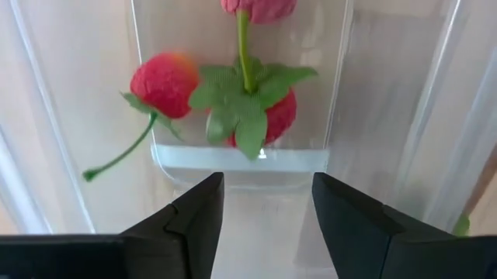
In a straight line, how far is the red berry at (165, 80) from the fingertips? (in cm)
Around 6.1cm.
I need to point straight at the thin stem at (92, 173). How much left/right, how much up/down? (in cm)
8.6cm left; 0.0cm up.
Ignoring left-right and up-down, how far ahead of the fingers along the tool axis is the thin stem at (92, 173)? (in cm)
Around 1.1cm.
